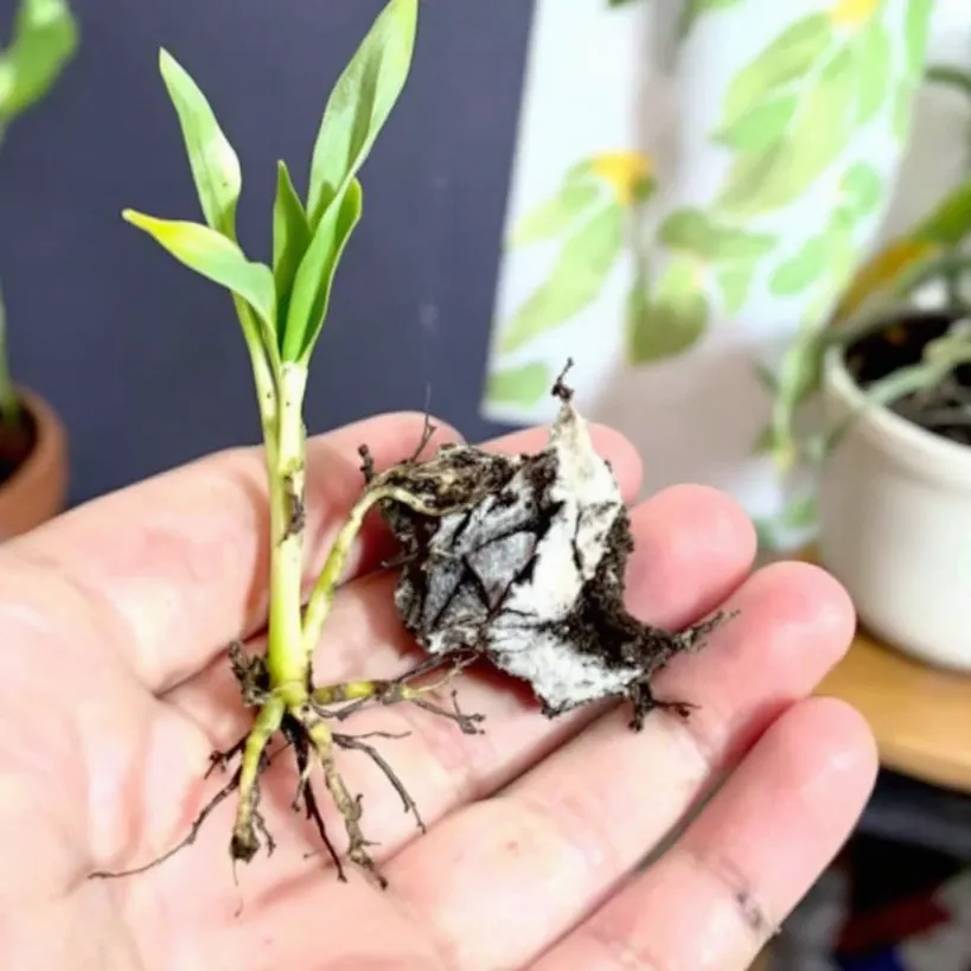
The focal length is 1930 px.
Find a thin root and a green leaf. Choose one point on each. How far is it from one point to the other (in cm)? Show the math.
Thin root: at (187, 838), depth: about 23.8 cm
Green leaf: at (204, 148), depth: about 24.3 cm
Difference in the image plane: about 8.6 cm
Depth difference = 24.3 - 23.8 = 0.5 cm
Distance = sqrt(difference in the image plane^2 + depth difference^2) = sqrt(8.6^2 + 0.5^2) = 8.6 cm
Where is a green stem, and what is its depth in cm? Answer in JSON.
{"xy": [288, 538], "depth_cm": 25.4}
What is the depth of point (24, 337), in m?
0.372
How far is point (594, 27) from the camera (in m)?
0.315
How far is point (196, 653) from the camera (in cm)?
26.3
